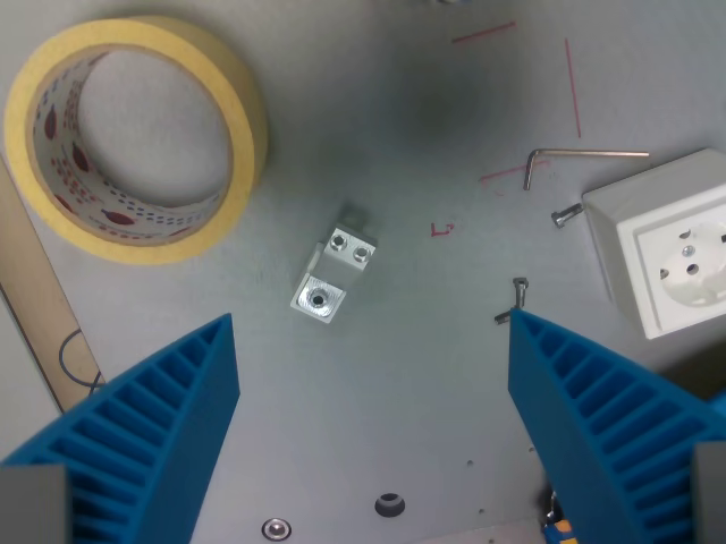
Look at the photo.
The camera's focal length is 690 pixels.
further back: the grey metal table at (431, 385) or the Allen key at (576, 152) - the grey metal table
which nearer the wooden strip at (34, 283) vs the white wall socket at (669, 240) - the white wall socket
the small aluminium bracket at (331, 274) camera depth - 33.1 cm
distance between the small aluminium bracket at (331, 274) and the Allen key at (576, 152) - 13.3 cm
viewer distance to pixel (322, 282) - 33.4 cm
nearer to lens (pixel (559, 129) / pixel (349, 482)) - pixel (559, 129)
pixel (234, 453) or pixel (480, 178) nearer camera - pixel (480, 178)
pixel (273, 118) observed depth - 32.5 cm
